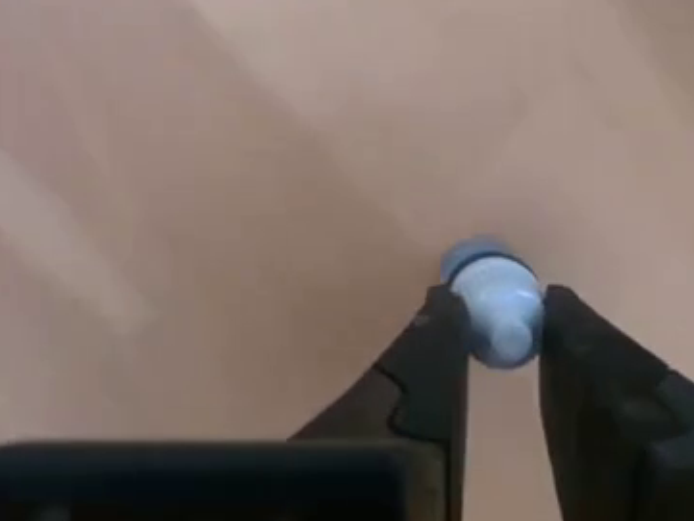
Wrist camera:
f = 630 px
Query: Does the surface at (x=427, y=116) appear closer to the camera than the tiny pale blue-white round-capped bottle at (x=491, y=300) in this picture? True or false?
Result: False.
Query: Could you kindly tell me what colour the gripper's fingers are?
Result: The gripper's fingers are black.
Query: What's the 3D distance the surface at (x=200, y=339) to the surface at (x=664, y=377)?
Result: 4in.
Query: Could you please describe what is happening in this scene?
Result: A dark two-fingered gripper is reaching in from the bottom of the view, with a small, rounded, pale blue object between its fingertips. Behind it is a plain, pinkish-beige surface with soft shadows and lighter patches. The picture is somewhat blurry, and no other loose items are visible.
Query: Checking: how far is the surface at (x=200, y=339) from my camera right now?
Result: 5in.
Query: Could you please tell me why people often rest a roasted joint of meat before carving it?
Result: Resting lets the juices settle back through the meat, so less is lost when it is carved.
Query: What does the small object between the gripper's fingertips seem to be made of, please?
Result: Smooth, shiny plastic, it appears.
